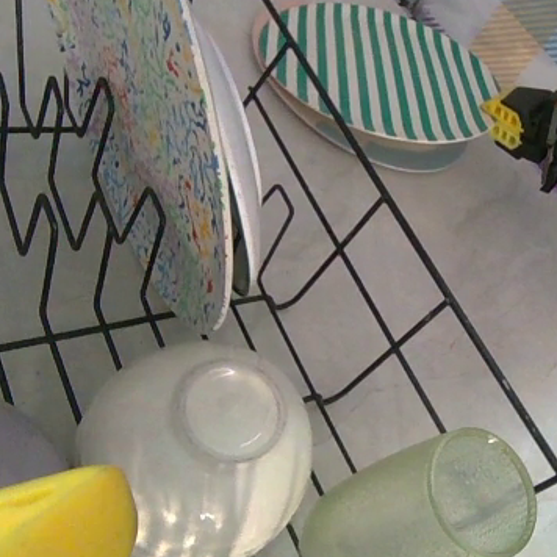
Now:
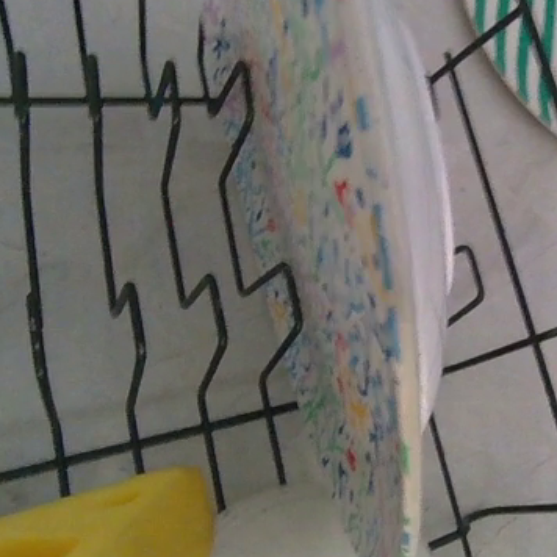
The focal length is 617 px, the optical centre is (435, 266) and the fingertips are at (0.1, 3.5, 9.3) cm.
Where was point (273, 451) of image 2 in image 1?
[158, 338]
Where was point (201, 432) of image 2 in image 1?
[100, 331]
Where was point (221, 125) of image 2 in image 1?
[88, 146]
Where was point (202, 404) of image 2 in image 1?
[98, 310]
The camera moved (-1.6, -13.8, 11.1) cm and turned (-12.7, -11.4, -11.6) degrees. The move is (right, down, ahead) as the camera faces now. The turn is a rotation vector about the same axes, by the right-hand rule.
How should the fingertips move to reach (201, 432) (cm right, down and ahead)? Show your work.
Same point in image 1: (100, 331)
Lens distortion: small
Corrected for the turn = (100, 331) rotated by (12.7, 11.4, 11.6) degrees = (250, 142)
Shift in y = 142 - 432 = -290 px
Pixels from centre = 142 - 266 = -124 px
Depth = (focal length × move down - pixels from centre × move ahead) / shift = (617 × (-13.8) - (-124) × 11.1) / (-290) = (-8514.6 - (-1376.4)) / (-290) = -7138.2 / (-290) = 24.6 cm
Right of the camera = (x - centre x) × depth / focal length = (201 - 435) × 24.6 / 617 = -9.3 cm
Down from the camera = (y - centre y) × depth / focal length = (432 - 266) × 24.6 / 617 = 6.6 cm
From the fingertips = (right, down, depth) - fingertips = (-9.3, 6.6, 24.6) - (0.1, 3.5, 9.3) = (-9.4, 3.1, 15.3) cm
Is that point where the fingertips would close? no
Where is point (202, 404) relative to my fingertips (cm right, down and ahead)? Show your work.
Same point in image 1: (98, 310)
Lens distortion: small
Corrected for the turn = (98, 310) rotated by (12.7, 11.4, 11.6) degrees = (250, 122)
Shift in y = 122 - 404 = -282 px
Pixels from centre = 122 - 266 = -144 px
Depth = (focal length × move down - pixels from centre × move ahead) / shift = (617 × (-13.8) - (-144) × 11.1) / (-282) = (-8514.6 - (-1598.4)) / (-282) = -6916.2 / (-282) = 24.5 cm
Right of the camera = (x - centre x) × depth / focal length = (202 - 435) × 24.5 / 617 = -9.3 cm
Down from the camera = (y - centre y) × depth / focal length = (404 - 266) × 24.5 / 617 = 5.5 cm
From the fingertips = (right, down, depth) - fingertips = (-9.3, 5.5, 24.5) - (0.1, 3.5, 9.3) = (-9.4, 2.0, 15.2) cm
Is that point where the fingertips would close? no
